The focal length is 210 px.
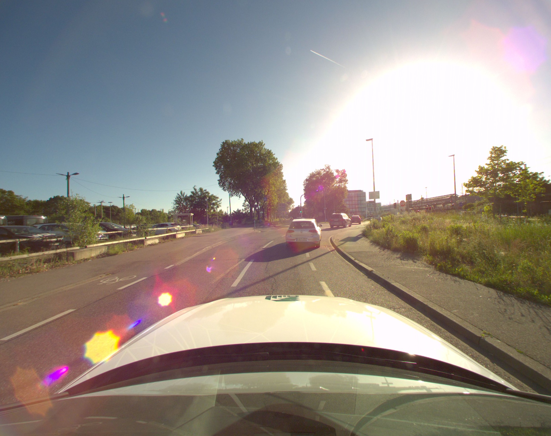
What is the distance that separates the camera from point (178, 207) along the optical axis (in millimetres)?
31091

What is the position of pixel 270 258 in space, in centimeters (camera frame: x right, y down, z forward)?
(-34, 154, 782)

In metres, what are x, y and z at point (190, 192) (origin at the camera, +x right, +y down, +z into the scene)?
(-13.74, -3.70, 31.82)

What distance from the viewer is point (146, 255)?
9299mm

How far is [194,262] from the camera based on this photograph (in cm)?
758

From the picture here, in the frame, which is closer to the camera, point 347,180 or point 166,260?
point 166,260

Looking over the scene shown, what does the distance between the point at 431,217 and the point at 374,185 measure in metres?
5.59

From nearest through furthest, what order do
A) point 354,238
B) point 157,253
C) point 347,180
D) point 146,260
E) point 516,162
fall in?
point 146,260, point 157,253, point 354,238, point 516,162, point 347,180

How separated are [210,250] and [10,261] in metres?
6.86

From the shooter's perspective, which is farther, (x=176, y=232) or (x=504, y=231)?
(x=176, y=232)

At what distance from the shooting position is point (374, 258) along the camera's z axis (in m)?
6.81

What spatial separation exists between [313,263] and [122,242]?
11.6 m

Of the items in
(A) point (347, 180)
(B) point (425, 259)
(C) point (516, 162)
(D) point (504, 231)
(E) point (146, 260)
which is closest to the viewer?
(B) point (425, 259)

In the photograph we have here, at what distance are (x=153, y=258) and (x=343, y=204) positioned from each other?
76.3 metres

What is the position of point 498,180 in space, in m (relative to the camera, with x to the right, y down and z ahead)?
(17.70, -2.86, 16.69)

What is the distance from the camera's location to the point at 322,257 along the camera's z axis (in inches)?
313

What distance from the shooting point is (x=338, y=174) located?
7825 cm

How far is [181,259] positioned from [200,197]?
1021 inches

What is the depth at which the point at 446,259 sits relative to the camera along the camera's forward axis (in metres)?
5.75

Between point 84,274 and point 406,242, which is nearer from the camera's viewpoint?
point 84,274

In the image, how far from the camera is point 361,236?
525 inches

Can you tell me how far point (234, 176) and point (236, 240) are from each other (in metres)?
39.1

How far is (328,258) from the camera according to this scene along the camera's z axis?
24.9 ft
